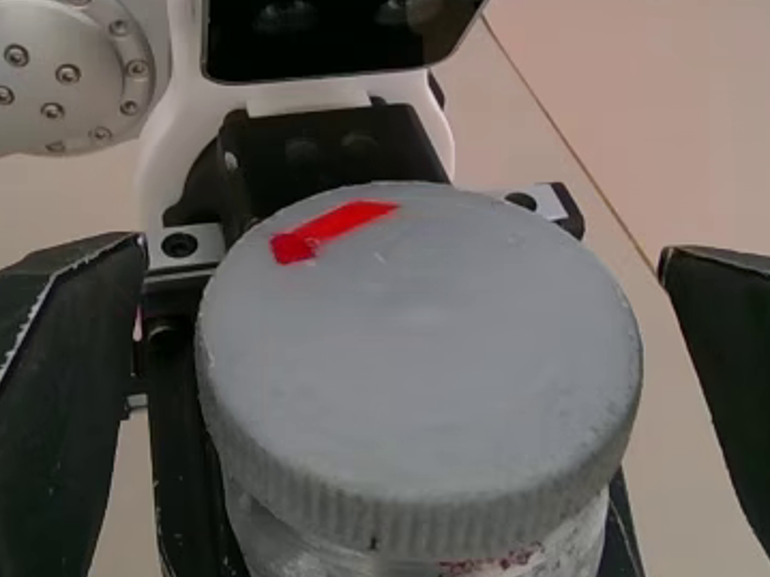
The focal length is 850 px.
**Any idea how wide the grey lid is?**
Roughly 46mm.

